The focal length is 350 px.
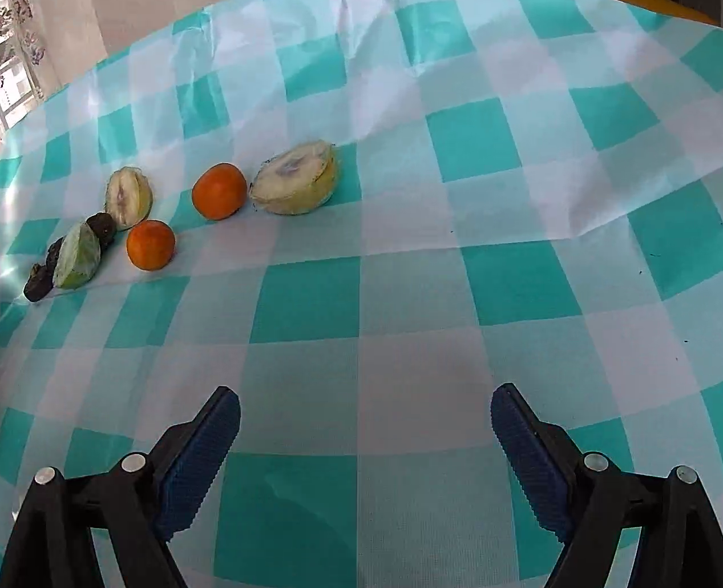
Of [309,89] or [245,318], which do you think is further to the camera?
[309,89]

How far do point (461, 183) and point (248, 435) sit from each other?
194mm

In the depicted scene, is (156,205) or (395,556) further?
(156,205)

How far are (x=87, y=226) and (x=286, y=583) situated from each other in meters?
0.289

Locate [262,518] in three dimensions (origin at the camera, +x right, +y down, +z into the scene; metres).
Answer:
(-0.039, 0.086, 0.111)

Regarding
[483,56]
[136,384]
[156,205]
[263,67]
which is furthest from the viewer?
[156,205]

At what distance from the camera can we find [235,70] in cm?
25.3

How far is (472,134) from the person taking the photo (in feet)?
0.715

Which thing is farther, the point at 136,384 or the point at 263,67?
the point at 263,67

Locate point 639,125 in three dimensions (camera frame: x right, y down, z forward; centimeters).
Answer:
(18.5, -11.4, 15.9)

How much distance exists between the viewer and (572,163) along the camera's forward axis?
192mm

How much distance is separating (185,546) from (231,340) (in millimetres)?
105

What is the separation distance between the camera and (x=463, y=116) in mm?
220

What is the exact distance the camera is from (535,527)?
0.094 m

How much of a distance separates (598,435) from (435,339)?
86 mm

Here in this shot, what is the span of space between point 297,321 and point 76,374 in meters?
0.161

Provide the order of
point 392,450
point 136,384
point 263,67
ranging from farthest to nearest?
point 263,67, point 136,384, point 392,450

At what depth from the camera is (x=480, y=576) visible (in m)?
0.087

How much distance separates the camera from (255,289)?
0.194 meters

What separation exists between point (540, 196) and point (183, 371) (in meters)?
0.233

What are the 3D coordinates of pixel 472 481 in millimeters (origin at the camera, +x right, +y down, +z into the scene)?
(40, 69, 112)

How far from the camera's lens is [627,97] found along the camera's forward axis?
170mm

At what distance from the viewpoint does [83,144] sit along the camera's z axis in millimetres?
275
